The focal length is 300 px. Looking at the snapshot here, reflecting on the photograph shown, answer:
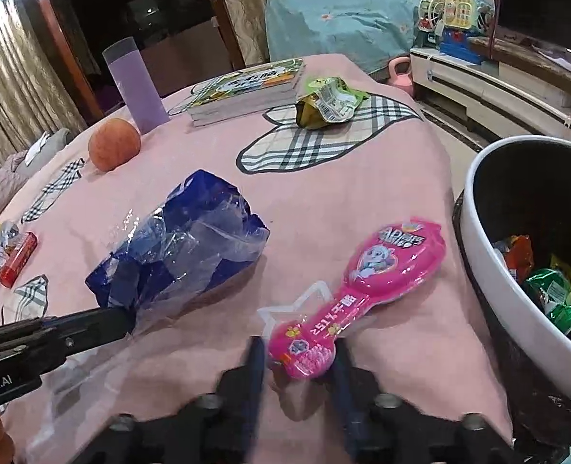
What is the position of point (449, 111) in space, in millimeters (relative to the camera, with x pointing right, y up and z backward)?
(811, 637, -1236)

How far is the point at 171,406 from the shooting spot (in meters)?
0.12

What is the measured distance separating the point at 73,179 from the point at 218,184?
52.2 centimetres

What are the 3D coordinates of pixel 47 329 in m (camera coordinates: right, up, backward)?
(-0.120, -0.044, -0.106)

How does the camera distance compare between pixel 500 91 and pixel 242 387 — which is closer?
pixel 242 387

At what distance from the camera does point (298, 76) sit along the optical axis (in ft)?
1.31

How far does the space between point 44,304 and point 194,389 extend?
0.22 metres

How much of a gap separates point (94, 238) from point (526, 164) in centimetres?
40.9

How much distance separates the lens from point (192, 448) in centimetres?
5.4

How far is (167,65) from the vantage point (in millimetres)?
3129

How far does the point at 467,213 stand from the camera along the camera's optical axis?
0.13 m

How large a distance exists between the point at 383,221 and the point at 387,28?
1.61 m

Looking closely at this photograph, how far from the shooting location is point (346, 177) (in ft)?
0.70

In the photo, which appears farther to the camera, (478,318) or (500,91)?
(500,91)

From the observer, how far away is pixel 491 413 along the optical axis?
0.08m

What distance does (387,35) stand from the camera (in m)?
1.27

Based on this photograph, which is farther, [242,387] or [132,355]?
[132,355]

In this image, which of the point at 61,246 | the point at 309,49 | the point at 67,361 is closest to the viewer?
the point at 67,361

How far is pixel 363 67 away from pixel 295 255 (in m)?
1.59

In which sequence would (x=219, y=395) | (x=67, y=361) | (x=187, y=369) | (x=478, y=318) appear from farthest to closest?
(x=67, y=361) > (x=187, y=369) > (x=478, y=318) > (x=219, y=395)

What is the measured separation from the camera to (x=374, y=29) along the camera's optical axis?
125.5 centimetres

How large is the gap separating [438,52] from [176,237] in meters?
1.61

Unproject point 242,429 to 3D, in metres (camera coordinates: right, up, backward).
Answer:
(-0.012, -0.053, -0.066)
